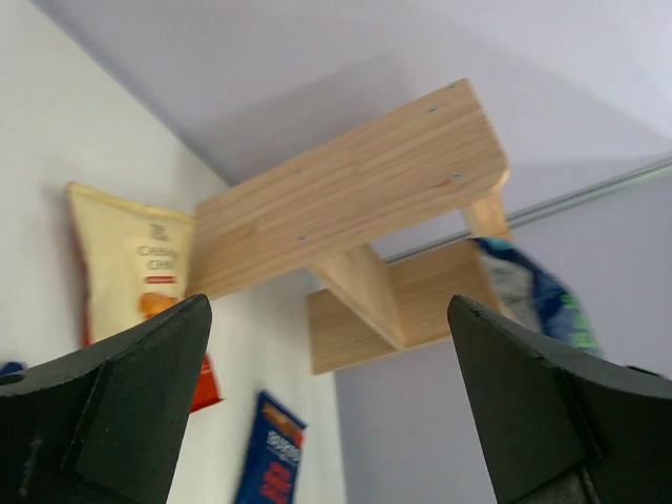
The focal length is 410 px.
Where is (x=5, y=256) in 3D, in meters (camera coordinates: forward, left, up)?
(0.399, 0.327, -0.001)

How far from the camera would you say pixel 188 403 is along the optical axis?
127mm

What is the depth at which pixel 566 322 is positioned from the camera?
360 millimetres

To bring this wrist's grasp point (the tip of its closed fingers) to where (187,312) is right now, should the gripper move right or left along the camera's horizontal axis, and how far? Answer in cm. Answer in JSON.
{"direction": "left", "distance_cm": 4.5}

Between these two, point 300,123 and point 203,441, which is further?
point 300,123

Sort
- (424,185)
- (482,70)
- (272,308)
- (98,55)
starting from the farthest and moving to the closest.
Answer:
(272,308) > (482,70) > (98,55) > (424,185)

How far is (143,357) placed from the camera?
97 millimetres

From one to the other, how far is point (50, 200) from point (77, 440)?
0.492 meters

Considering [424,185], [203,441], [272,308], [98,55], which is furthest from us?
[272,308]

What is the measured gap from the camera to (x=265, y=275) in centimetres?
56.0

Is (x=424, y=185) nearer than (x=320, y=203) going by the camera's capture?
Yes

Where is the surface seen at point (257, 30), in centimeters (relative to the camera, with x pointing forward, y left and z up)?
(60.5, 11.9, 33.5)

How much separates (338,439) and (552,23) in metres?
0.888

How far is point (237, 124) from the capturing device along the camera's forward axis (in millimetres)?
738

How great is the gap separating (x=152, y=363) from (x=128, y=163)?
58.5 cm

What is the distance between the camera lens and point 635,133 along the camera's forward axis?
0.872m

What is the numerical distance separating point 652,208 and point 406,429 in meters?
0.740

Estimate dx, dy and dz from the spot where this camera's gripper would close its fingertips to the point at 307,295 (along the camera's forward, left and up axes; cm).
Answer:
(85.8, 7.3, -7.8)

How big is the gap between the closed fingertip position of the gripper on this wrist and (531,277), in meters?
0.304

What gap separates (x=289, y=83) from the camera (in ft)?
2.237

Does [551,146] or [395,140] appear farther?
[551,146]

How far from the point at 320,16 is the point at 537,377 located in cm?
63.9

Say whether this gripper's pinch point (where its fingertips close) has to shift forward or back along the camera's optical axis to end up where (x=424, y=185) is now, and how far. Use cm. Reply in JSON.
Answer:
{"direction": "forward", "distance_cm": 35.3}

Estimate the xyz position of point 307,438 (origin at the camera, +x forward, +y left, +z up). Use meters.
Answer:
(0.784, 0.058, -0.351)

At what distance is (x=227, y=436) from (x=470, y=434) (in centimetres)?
52.9

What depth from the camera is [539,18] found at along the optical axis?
25.32 inches

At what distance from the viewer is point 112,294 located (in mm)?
443
